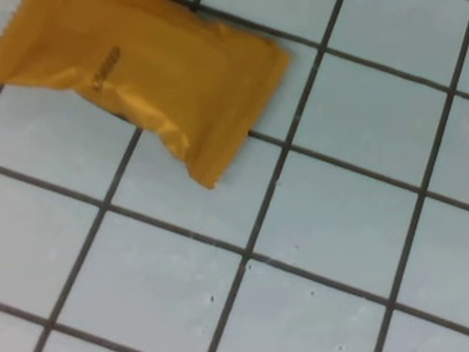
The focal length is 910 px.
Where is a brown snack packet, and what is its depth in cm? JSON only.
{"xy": [93, 33], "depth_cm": 29.5}
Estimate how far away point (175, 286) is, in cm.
28.5
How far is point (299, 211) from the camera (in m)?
0.299
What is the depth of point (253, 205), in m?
0.298
